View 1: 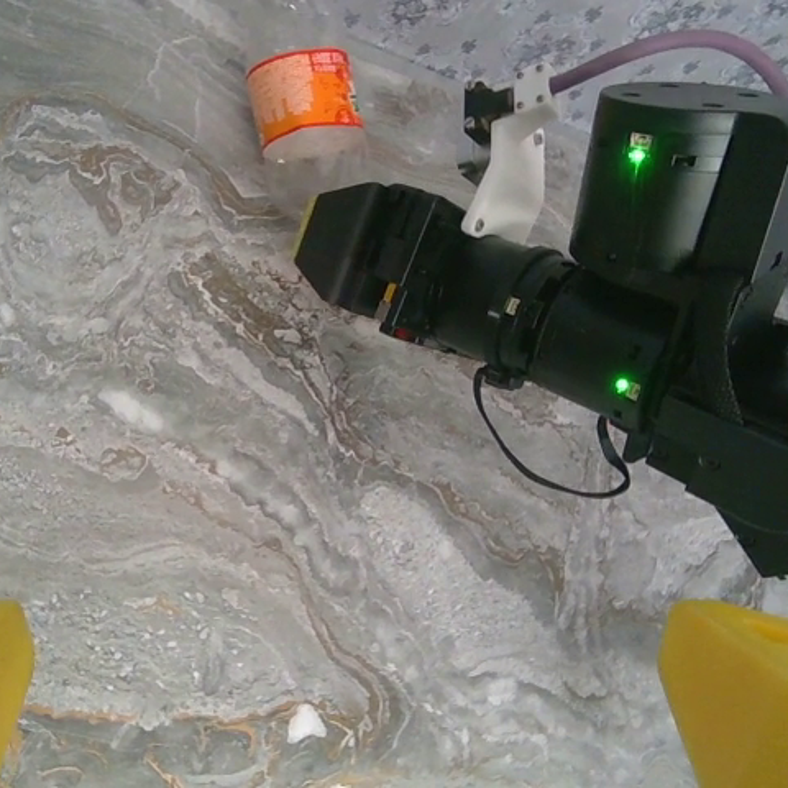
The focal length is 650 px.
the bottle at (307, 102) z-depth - 13.4 inches
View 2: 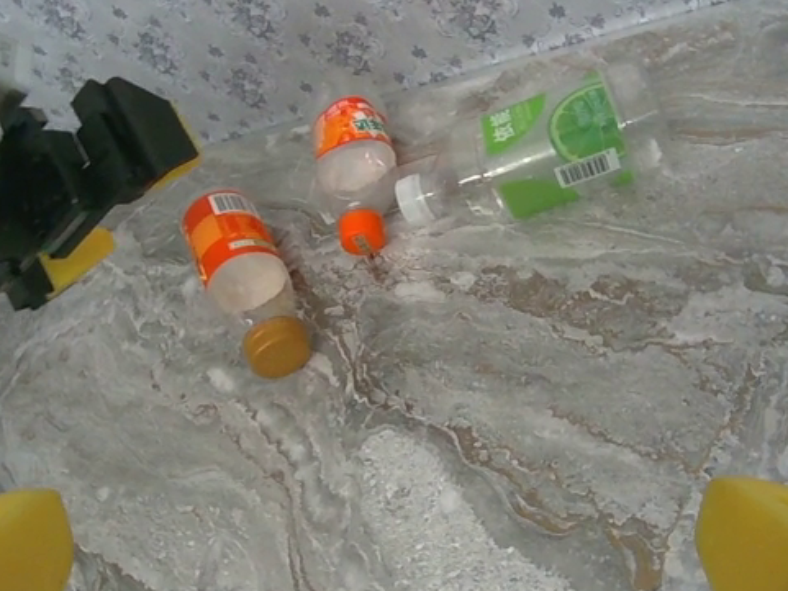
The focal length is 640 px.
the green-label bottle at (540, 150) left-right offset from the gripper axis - Right: 3.6 inches
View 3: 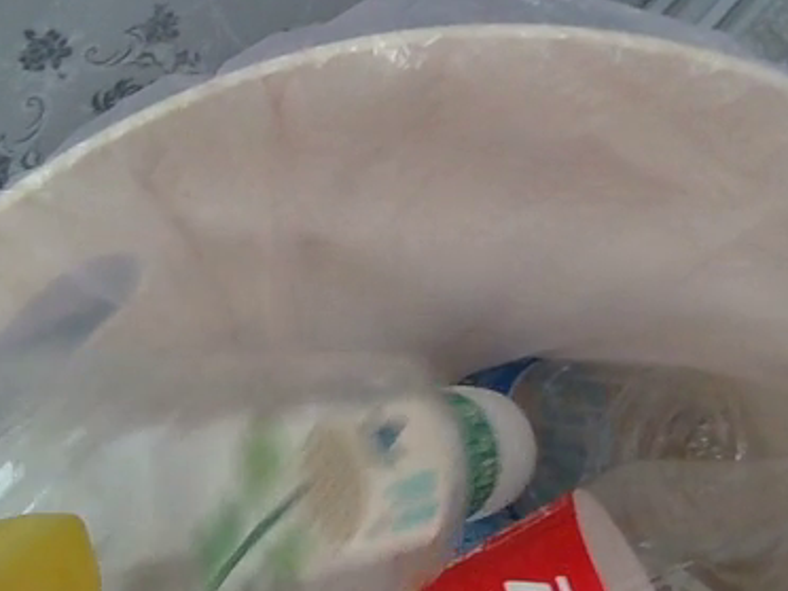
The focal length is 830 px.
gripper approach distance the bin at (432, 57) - 3.6 inches
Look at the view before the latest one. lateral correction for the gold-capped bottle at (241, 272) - Left
